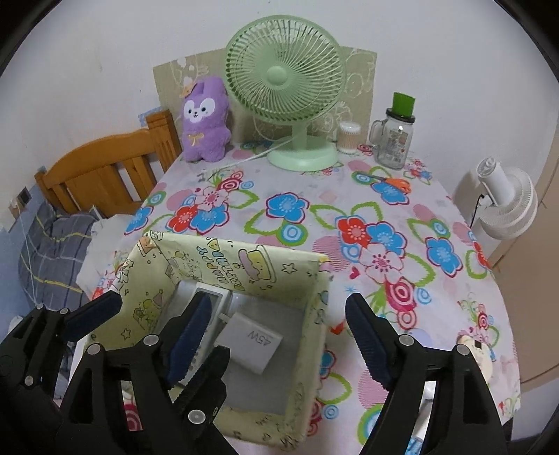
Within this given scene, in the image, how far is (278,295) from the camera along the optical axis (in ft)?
0.741

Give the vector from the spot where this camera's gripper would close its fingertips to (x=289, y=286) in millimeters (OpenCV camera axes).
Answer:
(10, 9, 81)

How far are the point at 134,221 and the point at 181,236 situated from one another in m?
0.265

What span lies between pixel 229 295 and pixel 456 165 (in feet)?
2.716

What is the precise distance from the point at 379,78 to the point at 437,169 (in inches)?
15.11

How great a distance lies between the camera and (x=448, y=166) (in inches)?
21.70

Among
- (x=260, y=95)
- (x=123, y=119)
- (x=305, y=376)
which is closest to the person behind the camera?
(x=305, y=376)

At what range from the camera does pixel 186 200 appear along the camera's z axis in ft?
1.315

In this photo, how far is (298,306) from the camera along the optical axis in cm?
23.5

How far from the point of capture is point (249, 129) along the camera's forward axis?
0.542 meters

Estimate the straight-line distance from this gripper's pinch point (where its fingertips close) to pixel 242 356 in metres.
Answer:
0.092

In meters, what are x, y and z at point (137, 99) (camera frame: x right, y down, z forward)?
(-0.421, -0.422, 0.441)

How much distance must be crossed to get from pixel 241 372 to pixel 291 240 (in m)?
0.194

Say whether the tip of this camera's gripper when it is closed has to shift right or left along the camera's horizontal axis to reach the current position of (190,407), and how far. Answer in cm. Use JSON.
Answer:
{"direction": "left", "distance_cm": 3.6}

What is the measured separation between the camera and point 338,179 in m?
0.421

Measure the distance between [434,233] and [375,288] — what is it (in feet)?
0.592

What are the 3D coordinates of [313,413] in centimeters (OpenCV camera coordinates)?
(3.6, 17.7, 16.5)

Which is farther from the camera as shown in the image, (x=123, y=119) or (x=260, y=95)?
(x=123, y=119)

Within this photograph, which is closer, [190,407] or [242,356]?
[190,407]

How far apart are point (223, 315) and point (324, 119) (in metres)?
0.536

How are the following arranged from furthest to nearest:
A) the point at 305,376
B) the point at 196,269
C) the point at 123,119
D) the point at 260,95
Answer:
the point at 123,119
the point at 260,95
the point at 196,269
the point at 305,376

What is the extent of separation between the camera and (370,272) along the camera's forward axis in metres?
0.273

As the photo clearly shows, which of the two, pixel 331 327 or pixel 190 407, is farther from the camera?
pixel 331 327

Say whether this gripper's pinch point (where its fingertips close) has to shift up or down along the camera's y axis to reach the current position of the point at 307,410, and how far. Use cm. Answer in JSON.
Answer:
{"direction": "down", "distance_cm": 6.7}

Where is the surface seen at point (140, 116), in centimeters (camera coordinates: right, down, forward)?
(-42.1, -38.0, 48.4)

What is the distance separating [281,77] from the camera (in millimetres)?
266

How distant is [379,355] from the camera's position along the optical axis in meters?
0.069
